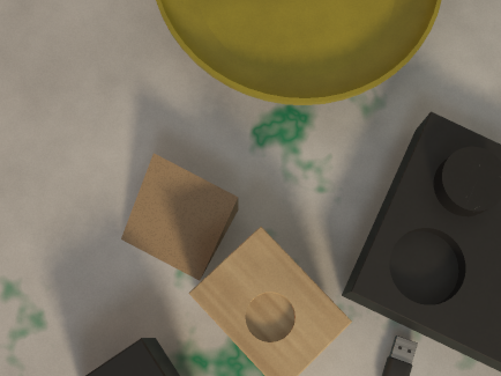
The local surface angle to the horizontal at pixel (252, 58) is 1°.
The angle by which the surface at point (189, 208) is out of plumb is 56°.
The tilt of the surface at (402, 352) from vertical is 89°.
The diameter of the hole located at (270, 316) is 2.3 cm.
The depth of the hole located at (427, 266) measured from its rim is 1.0 cm.
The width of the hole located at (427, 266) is 4.0 cm.
